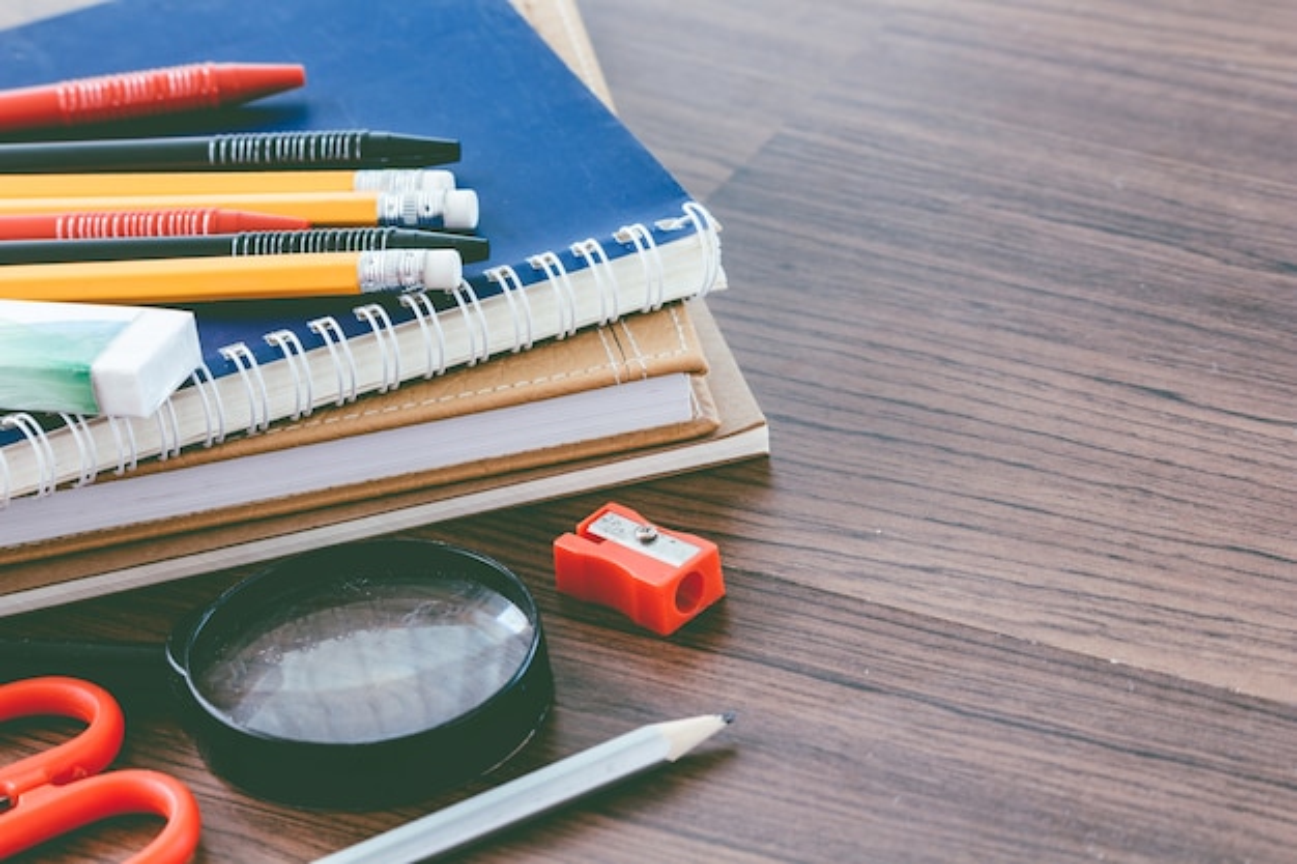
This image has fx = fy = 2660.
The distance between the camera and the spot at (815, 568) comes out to 40.1cm.
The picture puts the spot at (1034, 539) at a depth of 40.1cm.
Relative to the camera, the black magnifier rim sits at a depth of 35.5cm.
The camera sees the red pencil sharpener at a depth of 38.9cm.
